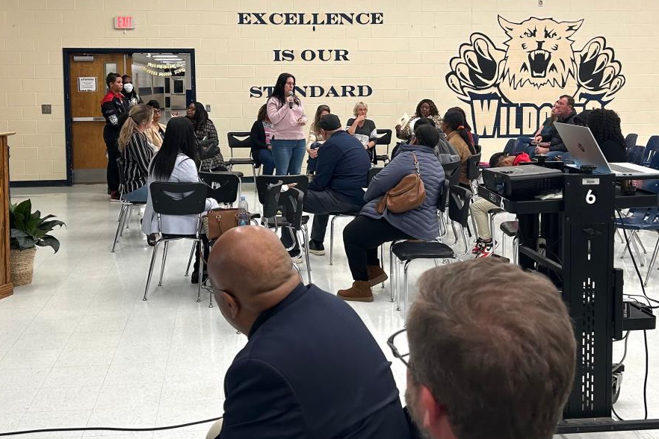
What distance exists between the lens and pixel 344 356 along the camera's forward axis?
67.6 inches

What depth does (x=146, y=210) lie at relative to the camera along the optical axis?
6173 mm

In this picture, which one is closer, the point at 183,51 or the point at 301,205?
the point at 301,205

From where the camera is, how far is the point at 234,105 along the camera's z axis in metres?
12.3

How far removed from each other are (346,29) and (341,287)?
686 centimetres

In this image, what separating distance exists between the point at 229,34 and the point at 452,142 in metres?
5.20

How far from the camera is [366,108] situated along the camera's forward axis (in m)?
11.6

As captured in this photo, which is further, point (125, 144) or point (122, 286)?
point (125, 144)

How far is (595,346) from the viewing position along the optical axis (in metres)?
3.18

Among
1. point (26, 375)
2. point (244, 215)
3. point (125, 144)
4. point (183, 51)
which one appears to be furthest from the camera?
point (183, 51)

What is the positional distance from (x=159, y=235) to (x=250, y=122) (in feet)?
21.4

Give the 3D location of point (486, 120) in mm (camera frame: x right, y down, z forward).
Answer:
(2270, -1429, 12779)

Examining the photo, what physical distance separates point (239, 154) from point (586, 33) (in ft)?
17.3

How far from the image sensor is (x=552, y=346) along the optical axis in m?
1.06

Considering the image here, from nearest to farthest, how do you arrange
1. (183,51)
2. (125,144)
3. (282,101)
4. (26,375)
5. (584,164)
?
(584,164), (26,375), (125,144), (282,101), (183,51)

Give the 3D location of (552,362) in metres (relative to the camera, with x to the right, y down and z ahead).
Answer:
(0.27, 0.17, 1.05)

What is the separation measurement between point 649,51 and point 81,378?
10805 millimetres

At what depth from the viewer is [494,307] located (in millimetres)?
1066

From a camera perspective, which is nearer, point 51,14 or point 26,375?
point 26,375

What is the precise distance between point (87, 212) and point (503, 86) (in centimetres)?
624

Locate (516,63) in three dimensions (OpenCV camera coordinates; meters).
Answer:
(2.68, -2.24, 12.68)

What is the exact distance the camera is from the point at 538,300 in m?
1.09

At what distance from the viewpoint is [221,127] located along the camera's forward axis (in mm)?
12313
